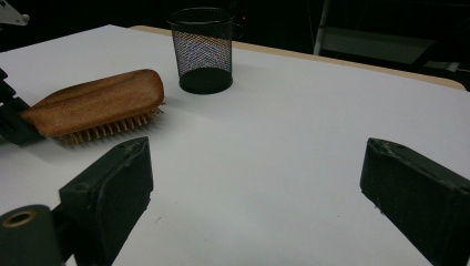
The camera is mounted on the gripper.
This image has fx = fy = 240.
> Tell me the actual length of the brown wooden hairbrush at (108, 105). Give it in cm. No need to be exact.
~13 cm
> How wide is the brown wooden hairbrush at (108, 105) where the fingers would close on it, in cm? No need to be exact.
~7 cm
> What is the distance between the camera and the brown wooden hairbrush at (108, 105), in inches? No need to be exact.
~10 in
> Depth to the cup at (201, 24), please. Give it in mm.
~283 mm
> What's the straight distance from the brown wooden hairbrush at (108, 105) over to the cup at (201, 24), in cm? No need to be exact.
~14 cm
